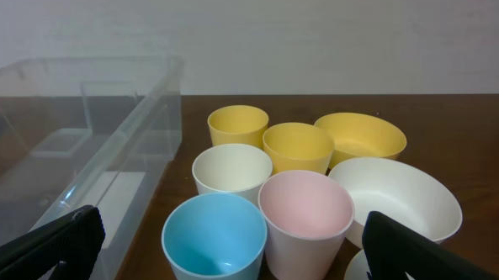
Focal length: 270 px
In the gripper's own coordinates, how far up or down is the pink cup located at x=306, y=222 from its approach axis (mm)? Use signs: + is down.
118
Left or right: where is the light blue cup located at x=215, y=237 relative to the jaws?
left
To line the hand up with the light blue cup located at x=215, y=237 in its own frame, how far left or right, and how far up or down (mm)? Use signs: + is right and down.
(-13, 121)
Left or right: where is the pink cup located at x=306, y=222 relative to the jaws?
right
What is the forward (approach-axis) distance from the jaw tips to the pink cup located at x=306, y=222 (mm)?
132
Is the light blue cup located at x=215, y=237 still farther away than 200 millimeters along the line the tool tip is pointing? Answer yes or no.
no
